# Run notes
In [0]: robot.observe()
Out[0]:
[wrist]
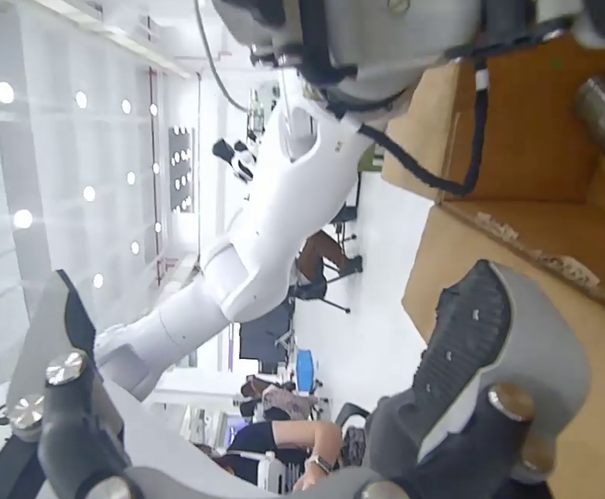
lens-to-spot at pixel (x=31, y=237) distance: 4.42 m.
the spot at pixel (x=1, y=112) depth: 4.08 m.
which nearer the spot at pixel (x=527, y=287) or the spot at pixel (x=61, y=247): The spot at pixel (x=527, y=287).
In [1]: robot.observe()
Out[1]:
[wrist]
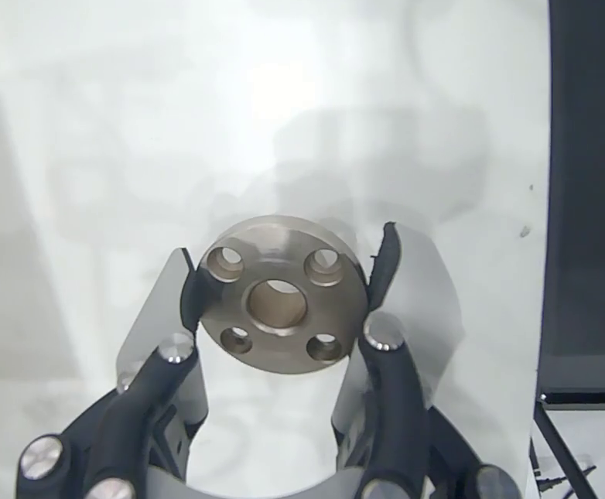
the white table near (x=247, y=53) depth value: 0.13 m.
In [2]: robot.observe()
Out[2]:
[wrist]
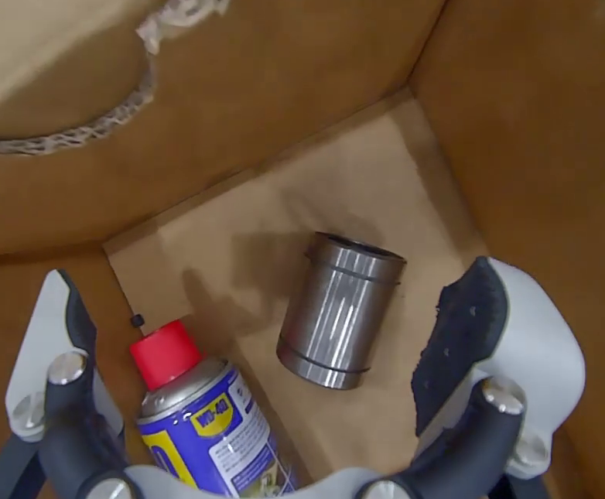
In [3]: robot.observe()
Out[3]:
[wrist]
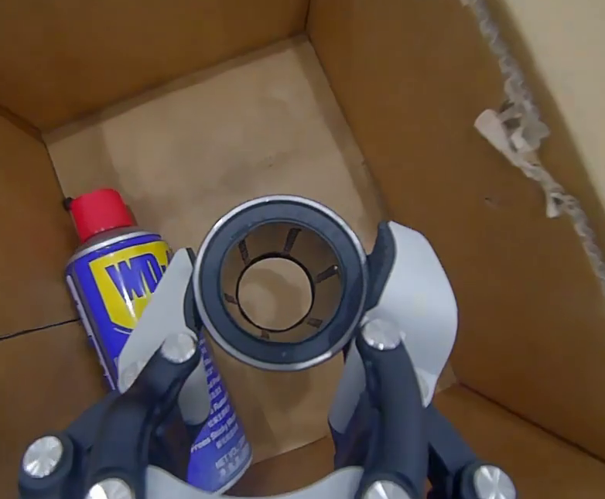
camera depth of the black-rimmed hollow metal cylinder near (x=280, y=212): 0.11 m.
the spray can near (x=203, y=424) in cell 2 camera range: 0.18 m.
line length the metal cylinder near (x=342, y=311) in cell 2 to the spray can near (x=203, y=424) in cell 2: 0.09 m.
